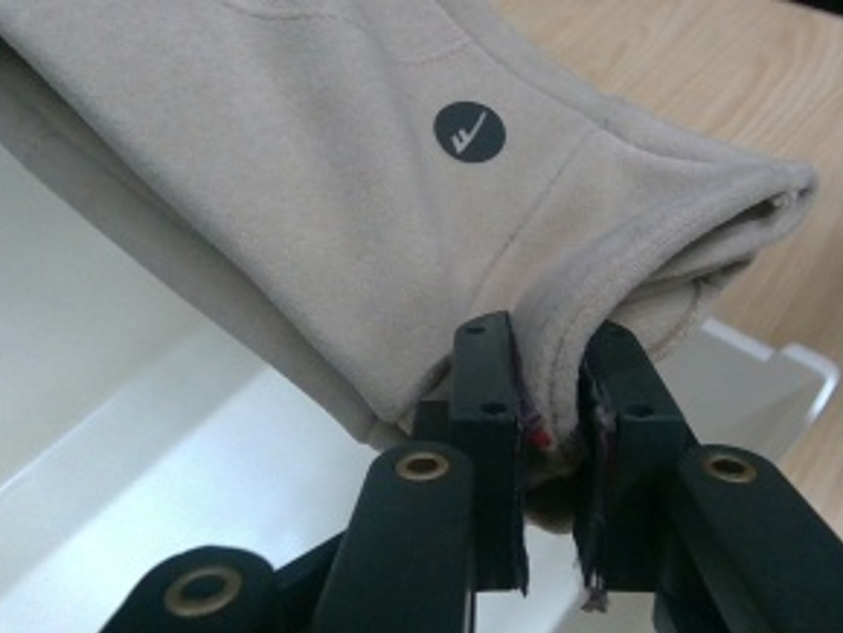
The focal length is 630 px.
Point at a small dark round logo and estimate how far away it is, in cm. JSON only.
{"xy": [469, 126], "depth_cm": 16.8}
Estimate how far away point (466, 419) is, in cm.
8.0
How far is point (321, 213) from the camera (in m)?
0.14
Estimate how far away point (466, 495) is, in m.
0.07
